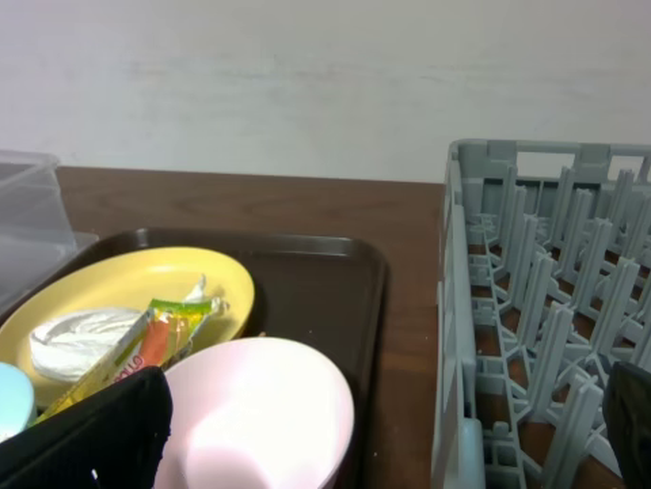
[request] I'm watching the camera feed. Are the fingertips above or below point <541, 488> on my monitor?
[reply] above
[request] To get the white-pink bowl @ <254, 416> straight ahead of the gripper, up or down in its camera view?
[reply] down
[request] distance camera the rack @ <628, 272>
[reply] 10.9 inches
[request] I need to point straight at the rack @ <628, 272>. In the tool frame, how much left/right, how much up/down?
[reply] right 6.2 inches, down 2.4 inches
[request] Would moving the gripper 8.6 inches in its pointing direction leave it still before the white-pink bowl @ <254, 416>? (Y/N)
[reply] N
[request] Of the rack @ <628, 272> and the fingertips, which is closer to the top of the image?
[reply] the rack @ <628, 272>
